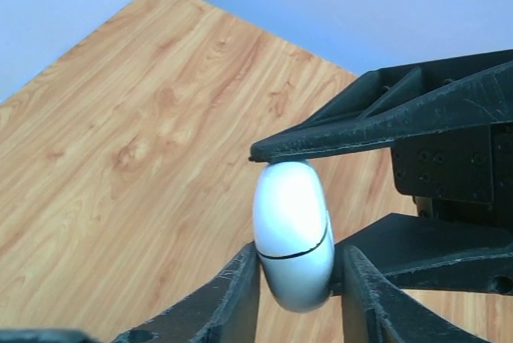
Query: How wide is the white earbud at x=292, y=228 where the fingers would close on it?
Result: 2.3 cm
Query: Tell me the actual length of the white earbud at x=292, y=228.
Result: 4.7 cm
